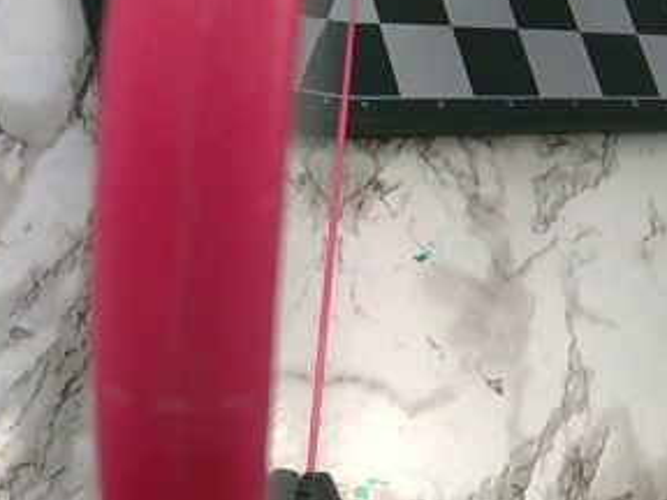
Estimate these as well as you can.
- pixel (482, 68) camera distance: 409 millimeters
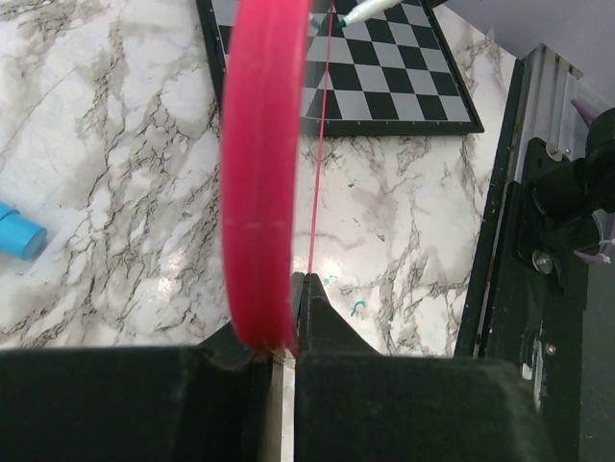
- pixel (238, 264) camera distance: 61 millimeters
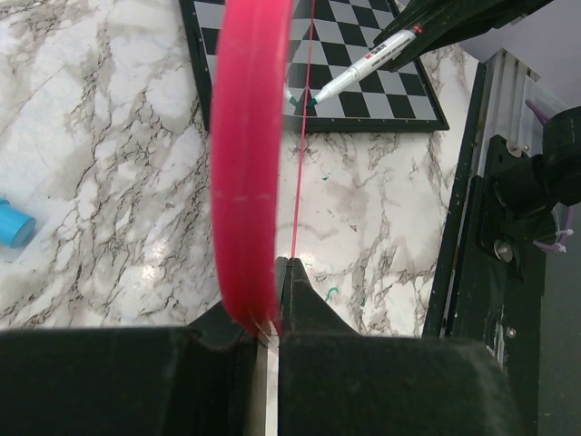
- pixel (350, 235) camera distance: 369 millimeters
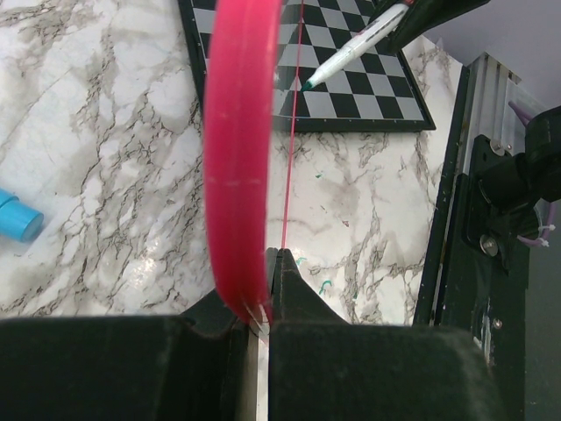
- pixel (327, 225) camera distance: 366 millimeters
